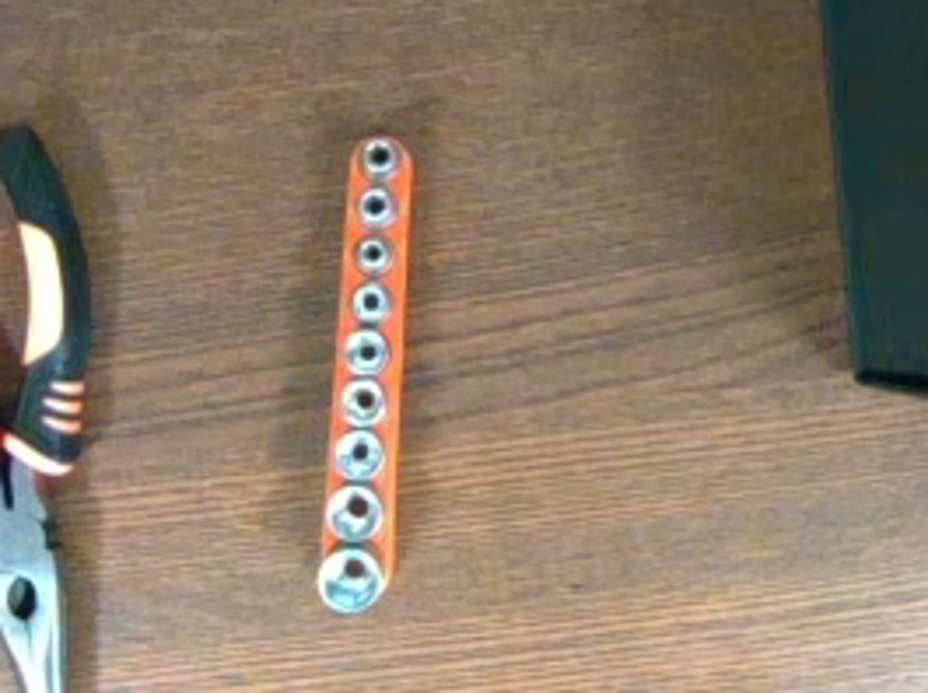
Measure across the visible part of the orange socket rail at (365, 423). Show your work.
Physical span ≈ 12.0 cm
Opposite edges: (354, 611), (382, 136)
Span in pixels = sqrt((382 - 354)^2 + (611 - 136)^2) = 476 px
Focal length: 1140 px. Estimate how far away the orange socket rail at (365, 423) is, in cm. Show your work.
Distance = focal length * physical span / span in pixels = 1140 * 12.0 / 476 = 28.7 cm
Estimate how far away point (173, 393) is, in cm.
30.7
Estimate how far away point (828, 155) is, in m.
0.315
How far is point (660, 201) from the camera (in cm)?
31.4
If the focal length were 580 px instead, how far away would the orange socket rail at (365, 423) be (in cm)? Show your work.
Distance = focal length * physical span / span in pixels = 580 * 12.0 / 476 = 14.6 cm
